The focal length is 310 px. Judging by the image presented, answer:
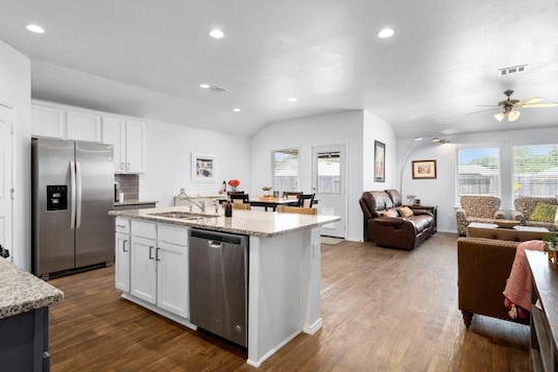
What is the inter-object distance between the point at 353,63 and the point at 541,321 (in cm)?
308

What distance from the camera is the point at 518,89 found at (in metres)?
4.87

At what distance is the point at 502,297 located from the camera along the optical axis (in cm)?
255

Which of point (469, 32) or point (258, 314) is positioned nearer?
point (258, 314)

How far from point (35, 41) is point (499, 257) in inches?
187

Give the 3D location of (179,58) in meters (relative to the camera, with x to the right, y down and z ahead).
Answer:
(-1.18, -1.51, 3.65)

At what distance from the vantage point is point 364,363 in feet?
7.10

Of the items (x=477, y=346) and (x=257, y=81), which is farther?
(x=257, y=81)

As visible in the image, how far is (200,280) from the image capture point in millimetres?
2425

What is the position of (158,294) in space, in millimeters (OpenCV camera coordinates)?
(-1100, 981, 2781)

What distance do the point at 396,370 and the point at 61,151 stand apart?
4.27m

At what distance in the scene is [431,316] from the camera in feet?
9.62

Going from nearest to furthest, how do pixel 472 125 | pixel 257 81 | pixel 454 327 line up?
pixel 454 327
pixel 257 81
pixel 472 125

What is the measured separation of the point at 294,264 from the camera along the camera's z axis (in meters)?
2.49

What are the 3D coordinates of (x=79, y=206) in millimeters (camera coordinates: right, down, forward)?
(-2646, 276, 4024)

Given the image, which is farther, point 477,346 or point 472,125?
point 472,125

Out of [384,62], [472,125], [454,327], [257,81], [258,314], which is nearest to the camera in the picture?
[258,314]

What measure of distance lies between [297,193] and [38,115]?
4677mm

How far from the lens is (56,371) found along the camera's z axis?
1.96m

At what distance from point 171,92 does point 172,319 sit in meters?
3.66

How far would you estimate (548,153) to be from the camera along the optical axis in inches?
276

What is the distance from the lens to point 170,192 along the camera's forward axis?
20.8ft

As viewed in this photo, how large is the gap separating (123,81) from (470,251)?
15.5 feet
